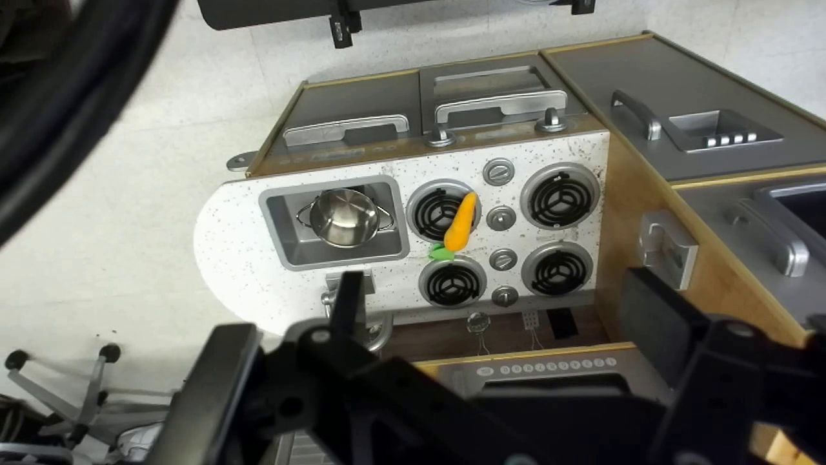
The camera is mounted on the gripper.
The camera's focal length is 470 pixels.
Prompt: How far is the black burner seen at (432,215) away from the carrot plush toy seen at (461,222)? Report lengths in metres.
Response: 0.054 m.

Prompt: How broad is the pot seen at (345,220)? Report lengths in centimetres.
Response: 12.7 cm.

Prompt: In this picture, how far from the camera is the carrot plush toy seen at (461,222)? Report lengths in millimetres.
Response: 843 mm.

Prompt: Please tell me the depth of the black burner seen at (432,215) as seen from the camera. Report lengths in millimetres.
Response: 853 mm.

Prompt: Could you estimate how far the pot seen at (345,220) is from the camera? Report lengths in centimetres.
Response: 88.9 cm.

